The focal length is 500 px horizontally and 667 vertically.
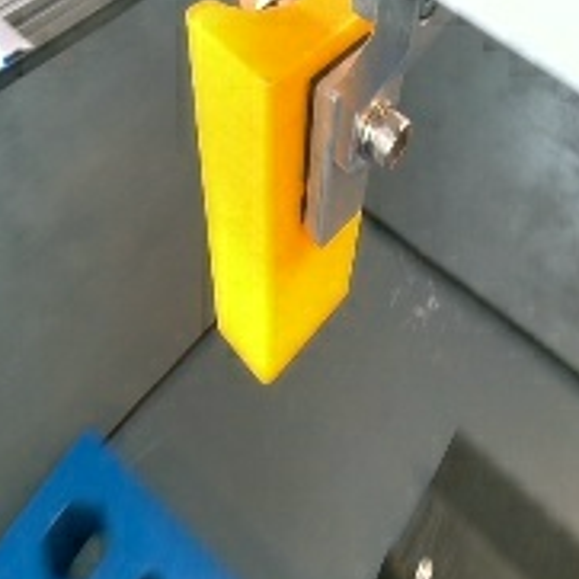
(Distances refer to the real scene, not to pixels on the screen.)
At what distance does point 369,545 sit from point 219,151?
0.300 meters

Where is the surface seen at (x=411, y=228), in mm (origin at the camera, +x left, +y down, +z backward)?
(-118, -45, -494)

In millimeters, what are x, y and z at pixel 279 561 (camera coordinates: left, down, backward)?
(7, 148, -363)

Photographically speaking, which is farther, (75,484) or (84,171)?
(84,171)

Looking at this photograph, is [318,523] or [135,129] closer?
[318,523]

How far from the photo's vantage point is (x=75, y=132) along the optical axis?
384mm

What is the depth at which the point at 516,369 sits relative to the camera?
441mm

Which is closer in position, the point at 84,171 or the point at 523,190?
the point at 84,171

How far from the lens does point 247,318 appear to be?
16.8 centimetres

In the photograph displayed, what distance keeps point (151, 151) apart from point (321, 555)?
0.276m

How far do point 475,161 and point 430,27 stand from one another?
39.7 centimetres

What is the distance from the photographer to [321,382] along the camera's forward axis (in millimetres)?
433

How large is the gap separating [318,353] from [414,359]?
0.275 ft

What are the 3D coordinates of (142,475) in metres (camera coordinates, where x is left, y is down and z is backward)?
(0.116, 0.110, -0.392)

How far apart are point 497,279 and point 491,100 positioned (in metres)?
0.124

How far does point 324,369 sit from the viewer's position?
439 mm

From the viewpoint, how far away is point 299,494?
1.268 ft

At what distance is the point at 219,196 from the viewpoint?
5.71 inches

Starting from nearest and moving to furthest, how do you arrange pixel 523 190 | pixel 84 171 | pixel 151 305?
pixel 84 171 < pixel 151 305 < pixel 523 190

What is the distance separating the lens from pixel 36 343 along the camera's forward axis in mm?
368

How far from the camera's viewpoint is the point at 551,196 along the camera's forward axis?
0.440 m

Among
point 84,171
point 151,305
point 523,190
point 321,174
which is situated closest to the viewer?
point 321,174

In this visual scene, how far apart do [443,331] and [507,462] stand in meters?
0.100
